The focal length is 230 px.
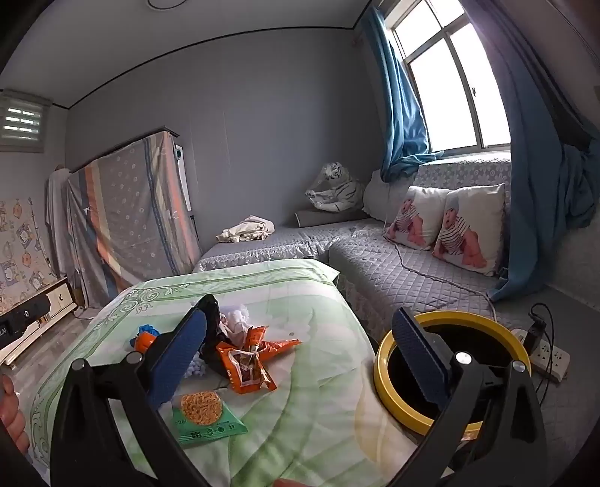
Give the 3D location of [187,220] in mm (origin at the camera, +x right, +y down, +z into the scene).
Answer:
(-1080, -223, 2026)

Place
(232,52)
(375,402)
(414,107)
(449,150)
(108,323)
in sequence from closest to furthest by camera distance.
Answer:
(375,402) → (108,323) → (449,150) → (414,107) → (232,52)

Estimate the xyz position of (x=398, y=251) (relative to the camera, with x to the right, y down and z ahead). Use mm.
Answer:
(506, 43, 1112)

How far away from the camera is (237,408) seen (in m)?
0.228

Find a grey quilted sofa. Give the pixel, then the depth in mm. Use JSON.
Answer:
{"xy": [394, 270], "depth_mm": 894}

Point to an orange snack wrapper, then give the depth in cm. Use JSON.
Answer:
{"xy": [248, 365], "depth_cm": 27.4}

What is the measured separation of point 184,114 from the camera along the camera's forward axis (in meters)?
2.068

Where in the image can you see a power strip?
(551, 358)

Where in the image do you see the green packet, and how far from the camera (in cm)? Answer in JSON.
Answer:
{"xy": [206, 418], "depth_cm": 18.0}

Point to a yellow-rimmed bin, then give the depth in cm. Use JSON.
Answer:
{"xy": [383, 371], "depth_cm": 27.2}

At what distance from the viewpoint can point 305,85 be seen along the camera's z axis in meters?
2.175

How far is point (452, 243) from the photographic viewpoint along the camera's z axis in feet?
2.866

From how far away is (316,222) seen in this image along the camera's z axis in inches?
87.04

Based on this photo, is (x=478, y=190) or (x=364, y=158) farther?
(x=364, y=158)

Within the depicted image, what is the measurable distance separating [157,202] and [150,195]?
0.106 m

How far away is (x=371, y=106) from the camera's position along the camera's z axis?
7.543 ft

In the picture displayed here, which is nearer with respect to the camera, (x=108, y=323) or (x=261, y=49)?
(x=108, y=323)

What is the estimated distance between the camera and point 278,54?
6.713 ft

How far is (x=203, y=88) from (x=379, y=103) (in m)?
2.055

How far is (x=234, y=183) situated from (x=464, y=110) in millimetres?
2304

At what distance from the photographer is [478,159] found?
91.9 centimetres

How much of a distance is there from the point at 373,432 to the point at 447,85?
222.1 cm
